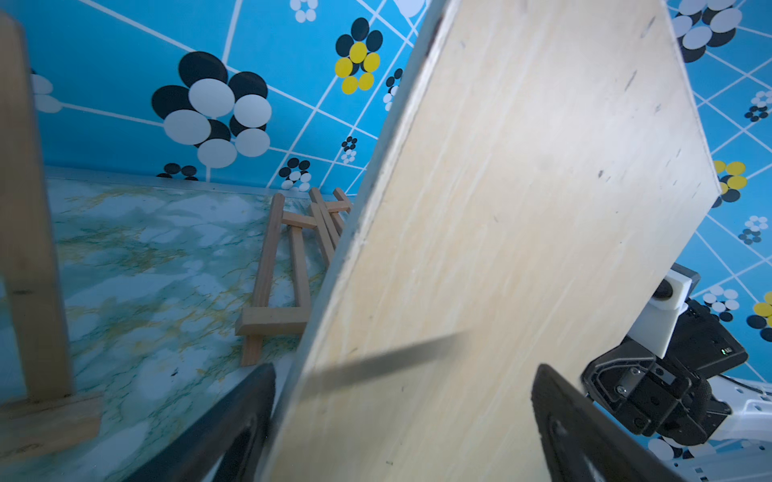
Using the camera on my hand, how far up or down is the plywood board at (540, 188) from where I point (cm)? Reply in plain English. Shift 5.3 cm up to line up.
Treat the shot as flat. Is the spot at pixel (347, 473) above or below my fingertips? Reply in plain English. In the shot, the spot at pixel (347, 473) is below the fingertips.
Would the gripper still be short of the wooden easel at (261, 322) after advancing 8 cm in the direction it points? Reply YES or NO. YES.
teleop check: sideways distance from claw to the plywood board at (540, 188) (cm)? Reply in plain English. Probably 5.4 cm to the right.
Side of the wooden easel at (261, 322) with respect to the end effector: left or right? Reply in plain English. Left, judging by the image.
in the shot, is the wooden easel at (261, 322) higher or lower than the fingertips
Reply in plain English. In the shot, the wooden easel at (261, 322) appears higher than the fingertips.
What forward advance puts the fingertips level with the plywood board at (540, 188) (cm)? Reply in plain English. 3.7 cm along the approach axis.
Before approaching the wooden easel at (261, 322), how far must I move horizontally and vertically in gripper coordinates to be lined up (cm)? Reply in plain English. Move 16.4 cm to the left and 15.3 cm down.
